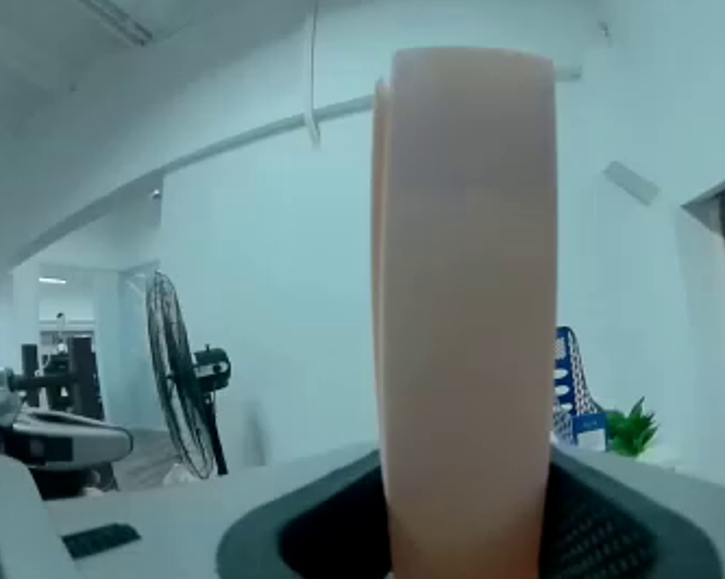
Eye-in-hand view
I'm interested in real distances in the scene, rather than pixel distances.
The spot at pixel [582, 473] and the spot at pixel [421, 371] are 4.8 centimetres apart.
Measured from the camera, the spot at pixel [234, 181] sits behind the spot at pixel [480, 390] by 156.9 centimetres.
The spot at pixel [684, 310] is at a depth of 74.3 centimetres.
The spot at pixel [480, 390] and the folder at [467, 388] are 0.3 centimetres apart.
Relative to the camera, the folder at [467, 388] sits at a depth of 6.9 centimetres.
